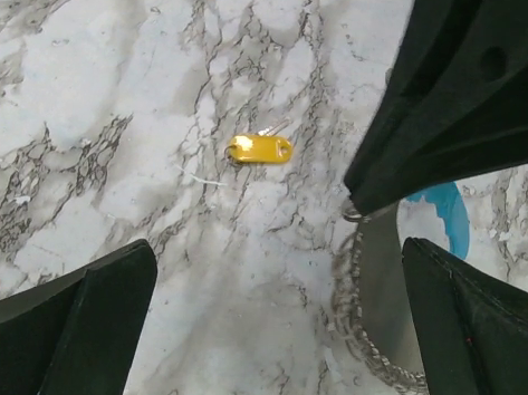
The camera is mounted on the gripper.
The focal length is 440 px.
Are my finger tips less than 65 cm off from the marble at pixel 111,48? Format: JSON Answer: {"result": true}
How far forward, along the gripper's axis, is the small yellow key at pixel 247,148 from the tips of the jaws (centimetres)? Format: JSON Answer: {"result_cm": 15.4}
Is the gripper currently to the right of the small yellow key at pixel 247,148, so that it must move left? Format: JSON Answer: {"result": true}
